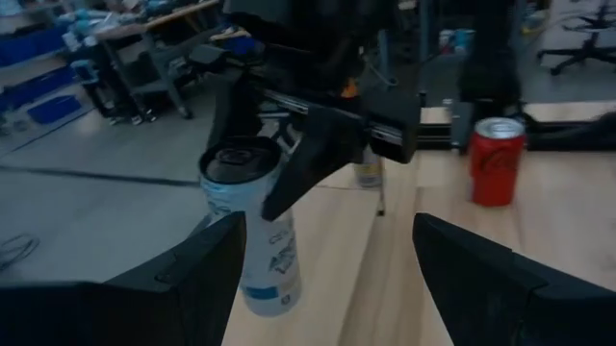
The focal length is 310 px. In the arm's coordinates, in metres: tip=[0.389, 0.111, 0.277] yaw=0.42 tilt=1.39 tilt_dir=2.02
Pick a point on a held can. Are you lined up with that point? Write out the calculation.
Held can: at (256, 231)
Where the gripper would land if it went straight down: below the image
Gap right in the image ≈ -0.057 m
Gap up in the image ≈ 0.073 m
Image right, in the arm's axes = (cos(yaw), sin(yaw)) = (cos(0.42), sin(0.42)) = (0.913, 0.408)
Image up, in the arm's axes = (-sin(yaw), cos(yaw)) = (-0.408, 0.913)
Move = gap right × image right + gap up × image up = -0.057 × (0.913, 0.408) + 0.073 × (-0.408, 0.913) = (-0.082, 0.043) m
Goal = tip + move = (0.389, 0.111) + (-0.082, 0.043) = (0.307, 0.154) m
Distance to move = √((-0.082)² + 0.043²) = 0.093 m
Lined up (within 0.02 m)? 0.093 ≥ 0.02, so no
